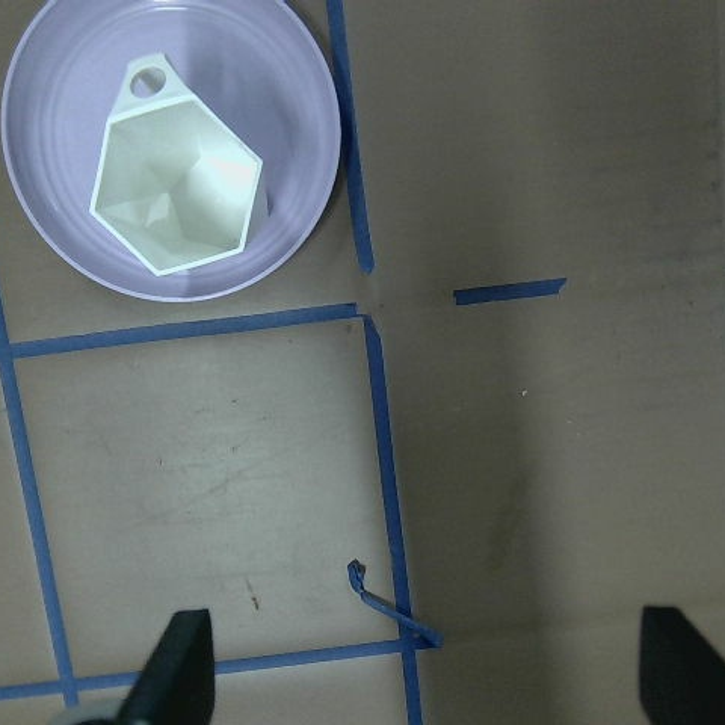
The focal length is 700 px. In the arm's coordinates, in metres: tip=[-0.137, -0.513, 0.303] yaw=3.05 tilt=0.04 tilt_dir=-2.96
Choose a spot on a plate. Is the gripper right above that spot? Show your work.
Plate: pixel (245, 53)
Where the gripper would land: (382, 408)
Offset right in the image ≈ -0.077 m
Offset up in the image ≈ 0.214 m
Image right, in the arm's axes = (cos(yaw), sin(yaw)) = (cos(3.05), sin(3.05)) = (-0.996, 0.091)
Image up, in the arm's axes = (-sin(yaw), cos(yaw)) = (-0.091, -0.996)
Move = offset right · image right + offset up · image up = -0.077 · (-0.996, 0.091) + 0.214 · (-0.091, -0.996) = (0.057, -0.220) m
Target = tip + move = (-0.137, -0.513) + (0.057, -0.220) = (-0.080, -0.733) m
Length of the move = √(0.057² + (-0.220)²) = 0.227 m
Lined up (within 0.02 m)? 0.227 ≥ 0.02, so no
